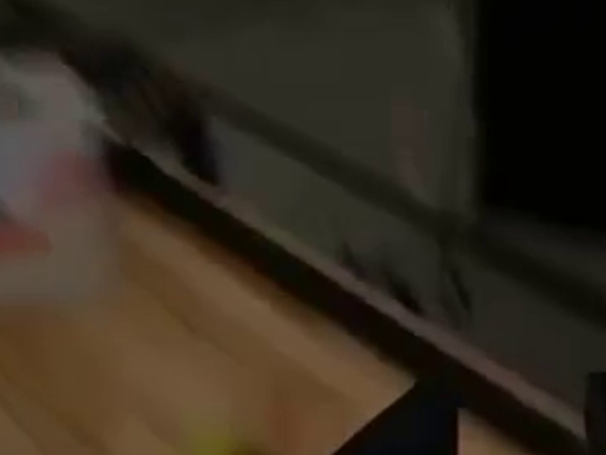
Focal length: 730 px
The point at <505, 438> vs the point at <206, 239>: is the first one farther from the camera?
No.

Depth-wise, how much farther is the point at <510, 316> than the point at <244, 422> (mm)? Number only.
1252

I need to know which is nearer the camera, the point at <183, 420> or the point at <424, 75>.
point at <183, 420>

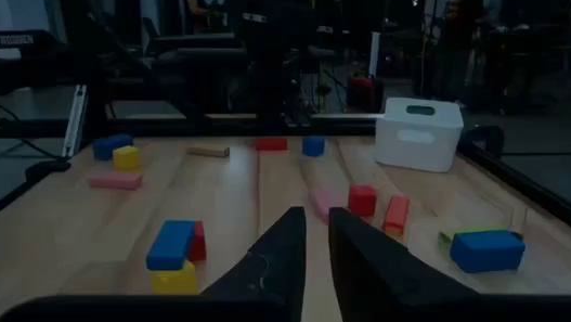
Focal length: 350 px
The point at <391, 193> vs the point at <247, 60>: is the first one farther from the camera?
No.

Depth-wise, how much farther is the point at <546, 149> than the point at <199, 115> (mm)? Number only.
2475

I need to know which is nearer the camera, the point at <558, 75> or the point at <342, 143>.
point at <342, 143>

